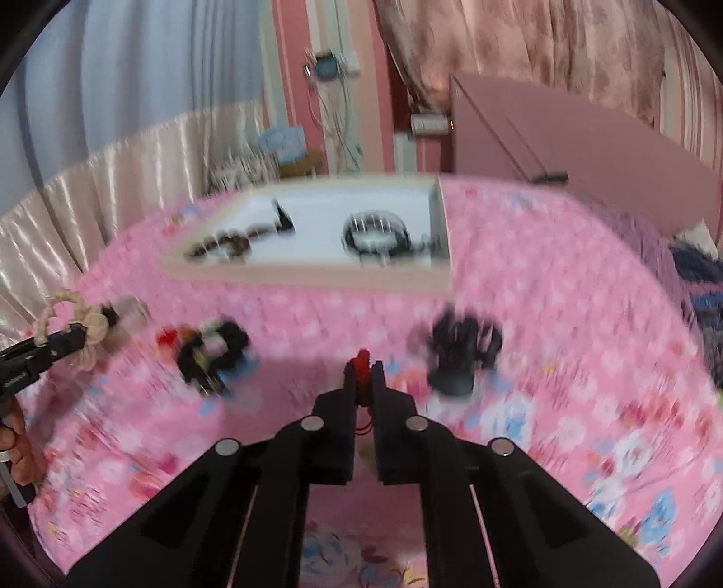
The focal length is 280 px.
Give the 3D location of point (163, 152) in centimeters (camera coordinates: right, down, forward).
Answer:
(-54.7, -39.7, 54.3)

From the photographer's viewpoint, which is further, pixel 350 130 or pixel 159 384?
pixel 350 130

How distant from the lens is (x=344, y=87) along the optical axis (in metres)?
0.873

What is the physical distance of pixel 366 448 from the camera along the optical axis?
0.134 meters

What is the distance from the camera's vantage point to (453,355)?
143mm

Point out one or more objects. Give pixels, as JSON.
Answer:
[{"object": "dark beaded strand", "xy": [220, 241]}]

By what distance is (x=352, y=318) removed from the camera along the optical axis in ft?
0.720

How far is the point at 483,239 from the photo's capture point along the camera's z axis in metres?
0.279

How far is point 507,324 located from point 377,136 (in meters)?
1.046

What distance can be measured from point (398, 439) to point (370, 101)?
1159 mm

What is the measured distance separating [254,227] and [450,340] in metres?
0.316

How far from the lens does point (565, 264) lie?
0.778 ft

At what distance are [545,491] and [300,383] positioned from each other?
0.157 metres

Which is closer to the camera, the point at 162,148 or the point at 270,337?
the point at 270,337

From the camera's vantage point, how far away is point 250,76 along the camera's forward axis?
0.838 metres

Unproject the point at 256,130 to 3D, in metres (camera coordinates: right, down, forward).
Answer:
(-0.469, -0.739, 1.013)

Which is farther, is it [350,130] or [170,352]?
[350,130]

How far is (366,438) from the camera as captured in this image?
0.139m
